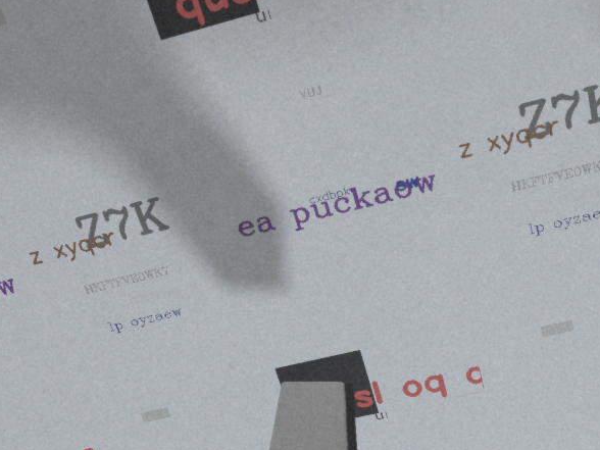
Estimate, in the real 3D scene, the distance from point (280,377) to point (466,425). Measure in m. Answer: Approximately 0.03m
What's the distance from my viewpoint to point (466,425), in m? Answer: Approximately 0.14m
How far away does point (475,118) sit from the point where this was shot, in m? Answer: Approximately 0.12m
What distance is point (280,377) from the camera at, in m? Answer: Approximately 0.14m
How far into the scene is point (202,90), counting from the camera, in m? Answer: Approximately 0.12m
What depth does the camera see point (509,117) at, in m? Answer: Approximately 0.12m
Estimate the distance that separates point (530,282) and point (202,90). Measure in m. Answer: Approximately 0.06m
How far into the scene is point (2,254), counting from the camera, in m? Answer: Approximately 0.13m
